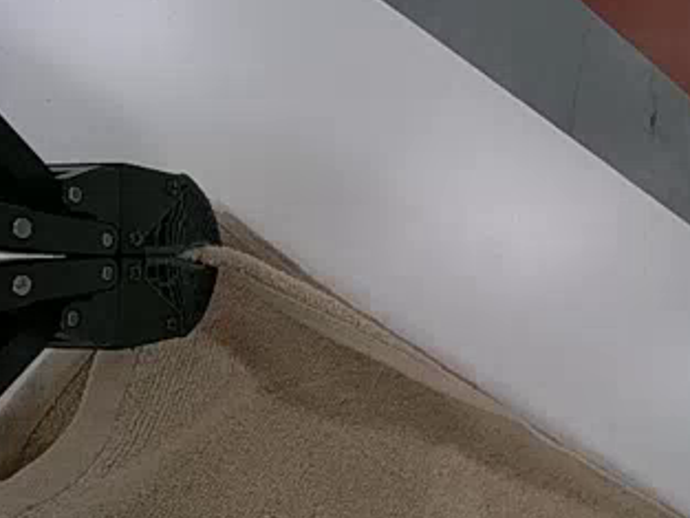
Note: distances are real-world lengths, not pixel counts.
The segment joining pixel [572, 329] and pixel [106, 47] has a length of 34 cm.
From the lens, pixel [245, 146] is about 27 cm away.
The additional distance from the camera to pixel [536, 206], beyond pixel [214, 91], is 8 cm.
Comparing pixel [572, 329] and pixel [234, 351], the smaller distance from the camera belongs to pixel [234, 351].
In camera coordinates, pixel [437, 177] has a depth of 32 cm.
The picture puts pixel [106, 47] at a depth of 25 cm.
